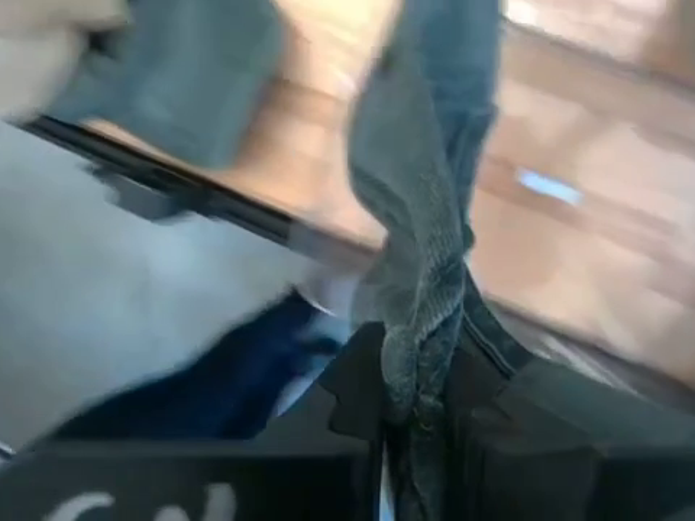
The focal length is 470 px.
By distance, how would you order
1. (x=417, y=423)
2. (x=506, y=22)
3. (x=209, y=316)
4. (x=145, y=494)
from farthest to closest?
1. (x=209, y=316)
2. (x=506, y=22)
3. (x=417, y=423)
4. (x=145, y=494)

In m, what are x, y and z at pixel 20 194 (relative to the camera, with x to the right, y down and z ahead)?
(-1.129, -0.228, 1.642)

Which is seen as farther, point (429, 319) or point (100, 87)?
point (100, 87)

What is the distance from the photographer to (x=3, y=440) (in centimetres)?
210.3

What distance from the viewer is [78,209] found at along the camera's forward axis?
1.576 meters

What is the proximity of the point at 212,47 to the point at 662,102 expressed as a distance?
0.967 feet

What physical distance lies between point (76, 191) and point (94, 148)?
4.343 ft

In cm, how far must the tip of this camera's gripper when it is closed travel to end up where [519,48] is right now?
26.4

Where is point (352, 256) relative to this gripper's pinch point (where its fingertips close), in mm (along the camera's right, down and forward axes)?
(-9, -21, 268)

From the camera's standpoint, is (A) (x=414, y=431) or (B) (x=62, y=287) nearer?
(A) (x=414, y=431)

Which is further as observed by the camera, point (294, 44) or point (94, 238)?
point (94, 238)

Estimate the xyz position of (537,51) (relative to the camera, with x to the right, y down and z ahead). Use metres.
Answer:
(0.122, -0.133, 0.296)

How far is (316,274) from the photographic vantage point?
1.284 ft

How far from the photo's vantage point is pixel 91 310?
5.550ft

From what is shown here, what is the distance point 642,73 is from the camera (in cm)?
28.1

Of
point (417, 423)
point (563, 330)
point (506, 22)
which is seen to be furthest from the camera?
point (563, 330)

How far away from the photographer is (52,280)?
5.620ft

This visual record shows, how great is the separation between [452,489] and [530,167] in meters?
0.292

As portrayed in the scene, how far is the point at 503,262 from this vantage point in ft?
1.115

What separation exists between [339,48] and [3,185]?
1786 millimetres

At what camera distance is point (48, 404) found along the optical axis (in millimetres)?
1933

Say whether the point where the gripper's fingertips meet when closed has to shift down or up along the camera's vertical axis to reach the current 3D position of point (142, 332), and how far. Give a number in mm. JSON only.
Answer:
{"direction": "down", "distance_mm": 230}

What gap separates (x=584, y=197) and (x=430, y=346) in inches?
10.85

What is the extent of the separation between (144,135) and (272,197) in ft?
0.379

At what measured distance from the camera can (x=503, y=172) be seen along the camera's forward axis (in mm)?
323

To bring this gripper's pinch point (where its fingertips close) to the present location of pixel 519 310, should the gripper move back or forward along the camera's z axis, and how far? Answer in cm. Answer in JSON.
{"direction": "forward", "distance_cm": 23.7}

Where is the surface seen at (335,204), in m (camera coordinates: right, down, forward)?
(-0.009, -0.044, 0.370)
